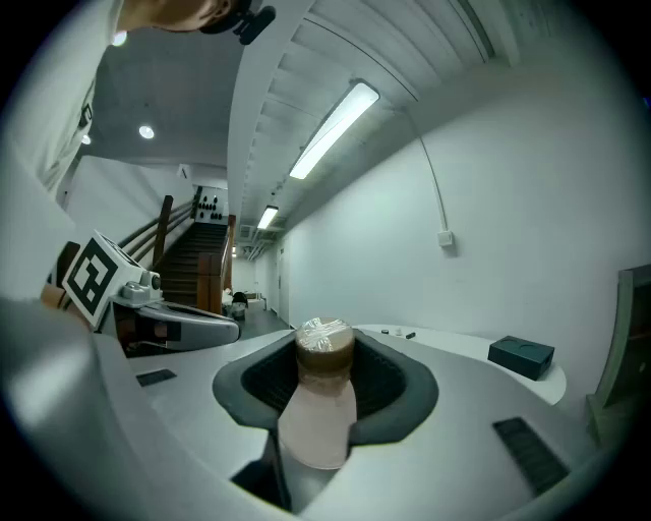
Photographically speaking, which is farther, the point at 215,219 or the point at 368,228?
the point at 215,219

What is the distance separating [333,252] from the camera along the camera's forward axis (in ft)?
6.297

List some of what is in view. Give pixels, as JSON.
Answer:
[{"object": "small pinkish bottle", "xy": [317, 406]}]

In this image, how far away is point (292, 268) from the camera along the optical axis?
3.140 m

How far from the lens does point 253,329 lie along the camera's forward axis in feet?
9.541

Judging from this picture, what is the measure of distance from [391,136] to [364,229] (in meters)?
0.929

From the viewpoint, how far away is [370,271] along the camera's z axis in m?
1.385

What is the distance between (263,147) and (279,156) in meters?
0.229

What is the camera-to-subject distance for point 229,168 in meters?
1.480

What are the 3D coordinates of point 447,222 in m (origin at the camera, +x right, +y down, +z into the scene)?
(0.767, -0.224, 0.827)

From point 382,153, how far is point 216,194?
465.2cm

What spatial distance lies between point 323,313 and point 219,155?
13.150ft

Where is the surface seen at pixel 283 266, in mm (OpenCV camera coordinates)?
(-1055, 210, 3662)

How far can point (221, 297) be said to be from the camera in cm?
93.6

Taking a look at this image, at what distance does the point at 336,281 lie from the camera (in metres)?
1.837

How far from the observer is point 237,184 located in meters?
1.820

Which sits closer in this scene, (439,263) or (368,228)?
(439,263)
